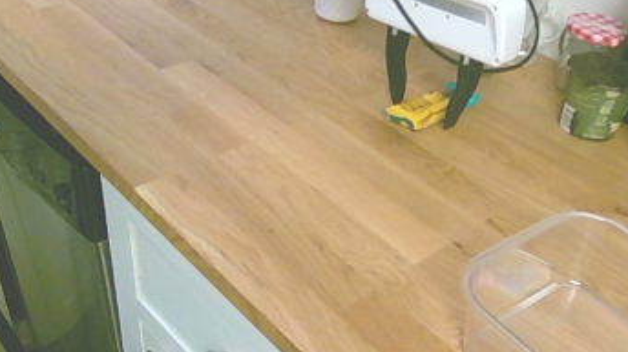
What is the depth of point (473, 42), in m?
0.757
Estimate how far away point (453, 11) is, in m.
0.765
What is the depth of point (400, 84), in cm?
87.4
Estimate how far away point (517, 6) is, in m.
0.729
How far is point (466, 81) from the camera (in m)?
0.789
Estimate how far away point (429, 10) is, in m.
0.785
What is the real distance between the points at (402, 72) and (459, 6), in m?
0.129
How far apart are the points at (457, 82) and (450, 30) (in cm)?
6.0
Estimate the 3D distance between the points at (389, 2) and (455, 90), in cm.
12.8
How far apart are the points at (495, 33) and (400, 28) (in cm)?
14.0
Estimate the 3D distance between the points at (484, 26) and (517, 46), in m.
0.042
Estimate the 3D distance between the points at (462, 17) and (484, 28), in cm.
3.0
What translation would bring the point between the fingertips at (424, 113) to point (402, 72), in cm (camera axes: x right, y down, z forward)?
-2.6, -5.1, 0.1
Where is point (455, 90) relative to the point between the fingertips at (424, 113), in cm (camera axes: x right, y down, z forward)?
2.8, -2.0, -6.0
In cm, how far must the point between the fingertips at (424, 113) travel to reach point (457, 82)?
7.7
